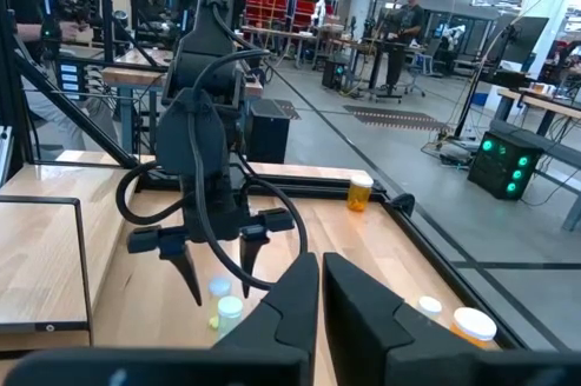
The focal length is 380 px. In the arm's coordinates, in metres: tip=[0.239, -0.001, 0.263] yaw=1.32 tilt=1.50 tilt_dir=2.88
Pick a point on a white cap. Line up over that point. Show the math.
White cap: at (474, 323)
Spot straight below the gripper: below the image
Offset right in the image ≈ 0.238 m
Offset up in the image ≈ 0.248 m
Image right, in the arm's axes = (cos(yaw), sin(yaw)) = (cos(1.32), sin(1.32)) = (0.248, 0.969)
Image up, in the arm's axes = (-sin(yaw), cos(yaw)) = (-0.969, 0.248)
Move = offset right × image right + offset up × image up = 0.238 × (0.248, 0.969) + 0.248 × (-0.969, 0.248) = (-0.181, 0.292) m
Target = tip + move = (0.239, -0.001) + (-0.181, 0.292) = (0.058, 0.291) m
Distance to move = √((-0.181)² + 0.292²) = 0.344 m
Lined up before moving (within 0.02 m)? 0.344 ≥ 0.02, so no
